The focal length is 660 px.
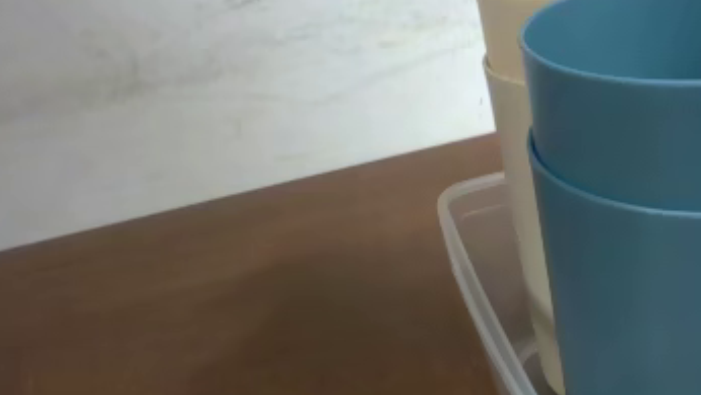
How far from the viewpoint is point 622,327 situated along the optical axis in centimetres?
17.5

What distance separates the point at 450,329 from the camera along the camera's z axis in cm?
38.1

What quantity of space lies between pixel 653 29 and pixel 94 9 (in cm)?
48.8

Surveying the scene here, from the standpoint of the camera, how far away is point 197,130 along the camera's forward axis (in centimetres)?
61.4

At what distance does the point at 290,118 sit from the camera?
615 mm

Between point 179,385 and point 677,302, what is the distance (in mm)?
313

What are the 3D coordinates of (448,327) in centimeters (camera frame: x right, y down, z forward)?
(5.8, 7.7, 38.3)

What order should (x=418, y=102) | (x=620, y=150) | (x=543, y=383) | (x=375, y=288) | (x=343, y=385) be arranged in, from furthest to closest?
1. (x=418, y=102)
2. (x=375, y=288)
3. (x=343, y=385)
4. (x=543, y=383)
5. (x=620, y=150)

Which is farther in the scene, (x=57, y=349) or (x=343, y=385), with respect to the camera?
(x=57, y=349)

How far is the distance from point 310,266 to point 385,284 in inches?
2.73

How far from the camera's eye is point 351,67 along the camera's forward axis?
599mm

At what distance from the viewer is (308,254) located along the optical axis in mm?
499

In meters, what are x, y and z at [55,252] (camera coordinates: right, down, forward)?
(-0.264, 0.050, 0.612)

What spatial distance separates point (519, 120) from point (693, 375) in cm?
11.2

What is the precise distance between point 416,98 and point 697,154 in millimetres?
488

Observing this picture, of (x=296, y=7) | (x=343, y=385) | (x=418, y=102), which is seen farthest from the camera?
(x=418, y=102)

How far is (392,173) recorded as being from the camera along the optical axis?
0.59m

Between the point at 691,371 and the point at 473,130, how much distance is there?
0.47 meters

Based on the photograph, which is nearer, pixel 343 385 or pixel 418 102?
pixel 343 385

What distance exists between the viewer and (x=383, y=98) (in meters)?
0.61

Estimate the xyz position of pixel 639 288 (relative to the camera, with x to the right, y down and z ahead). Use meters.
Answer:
(0.075, 0.024, 0.163)

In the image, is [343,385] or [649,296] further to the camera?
[343,385]

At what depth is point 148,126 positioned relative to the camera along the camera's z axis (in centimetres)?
60.9
